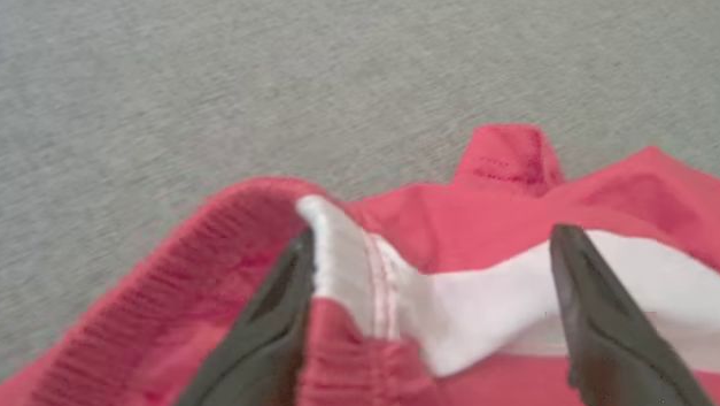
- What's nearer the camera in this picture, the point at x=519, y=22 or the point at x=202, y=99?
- The point at x=202, y=99.
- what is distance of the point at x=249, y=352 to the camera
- Approximately 7.8 cm.
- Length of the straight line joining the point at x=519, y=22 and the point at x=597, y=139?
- Approximately 7.1 cm.
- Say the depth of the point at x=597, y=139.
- Approximately 21.4 cm.
